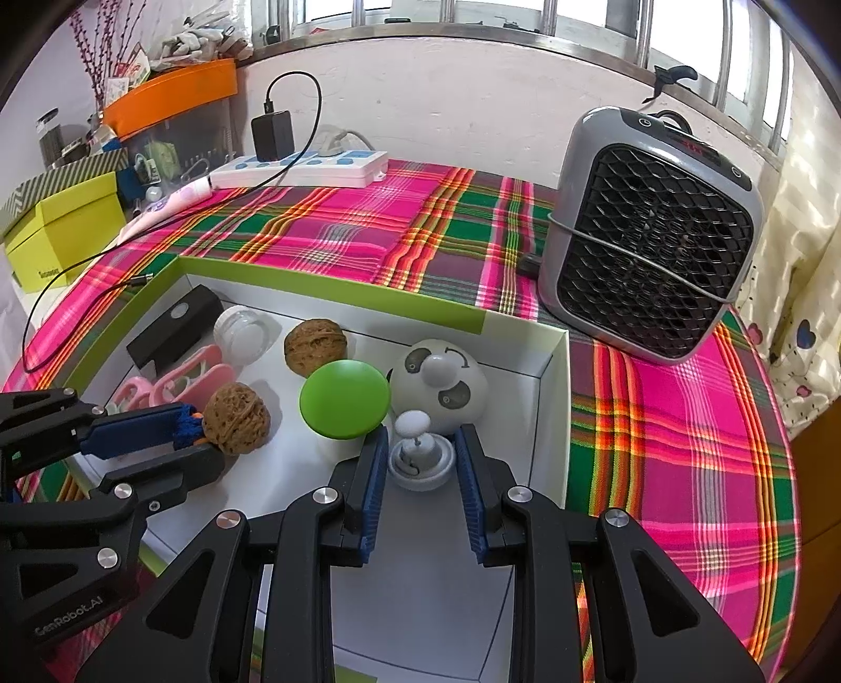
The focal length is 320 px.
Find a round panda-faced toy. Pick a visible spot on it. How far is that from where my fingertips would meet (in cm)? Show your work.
Where the fingertips would meet: pixel (421, 441), depth ≈ 12.9 cm
Round panda-faced toy: pixel (439, 380), depth ≈ 12.9 cm
Forward = object depth − fingertip depth = 12.9 − 12.9 = 0.0 cm
Right of the fingertips ≈ 0.7 cm
Down from the fingertips ≈ -2.5 cm
Distance = √(forward² + right² + down²) = √(0.0² + 0.7² + (-2.5)²) = 2.6 cm
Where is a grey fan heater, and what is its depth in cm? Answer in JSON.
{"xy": [655, 224], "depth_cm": 11.2}
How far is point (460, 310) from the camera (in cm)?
14.0
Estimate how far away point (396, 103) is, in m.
0.377
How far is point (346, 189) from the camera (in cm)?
31.2
